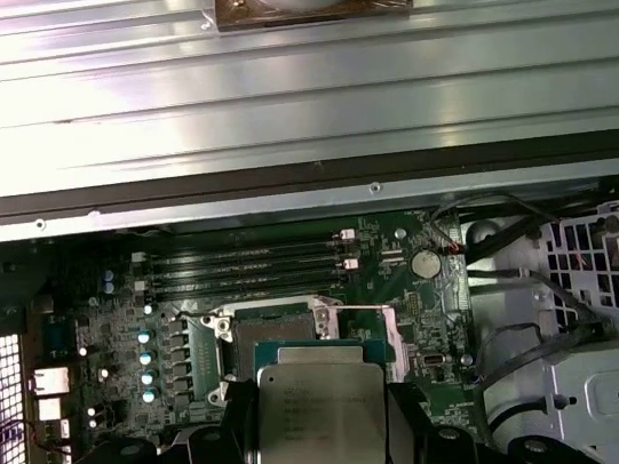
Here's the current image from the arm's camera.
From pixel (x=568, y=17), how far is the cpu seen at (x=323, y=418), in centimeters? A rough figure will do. 38cm
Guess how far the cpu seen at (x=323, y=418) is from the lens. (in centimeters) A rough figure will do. 15cm
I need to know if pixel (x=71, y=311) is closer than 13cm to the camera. no
